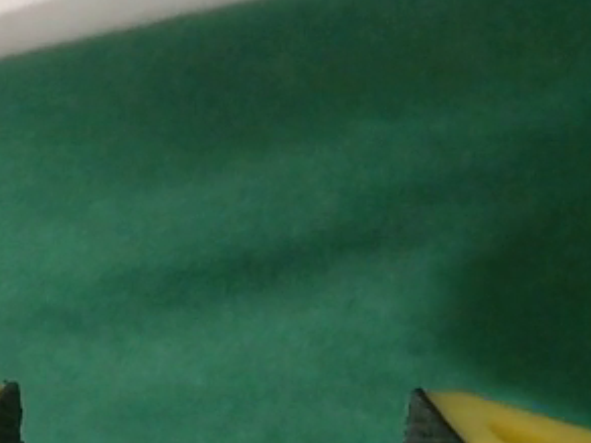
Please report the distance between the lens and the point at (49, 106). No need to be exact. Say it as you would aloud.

eleven centimetres

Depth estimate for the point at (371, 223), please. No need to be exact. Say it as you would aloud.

eleven centimetres

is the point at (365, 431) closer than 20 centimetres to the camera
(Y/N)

Y

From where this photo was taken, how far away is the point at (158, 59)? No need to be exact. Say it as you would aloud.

eleven centimetres

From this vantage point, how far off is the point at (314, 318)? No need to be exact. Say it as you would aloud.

twelve centimetres

